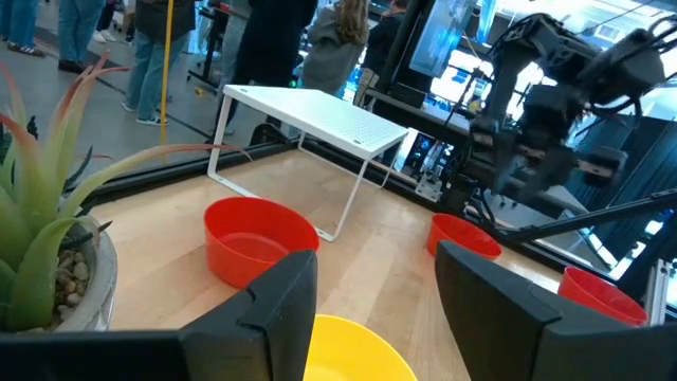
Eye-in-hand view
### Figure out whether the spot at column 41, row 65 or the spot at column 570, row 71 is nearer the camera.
spot at column 570, row 71

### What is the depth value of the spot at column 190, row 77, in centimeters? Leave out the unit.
367.1

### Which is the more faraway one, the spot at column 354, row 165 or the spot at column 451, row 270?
spot at column 354, row 165

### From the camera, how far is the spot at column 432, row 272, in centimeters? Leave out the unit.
48.9

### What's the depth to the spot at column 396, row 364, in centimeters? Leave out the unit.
25.3

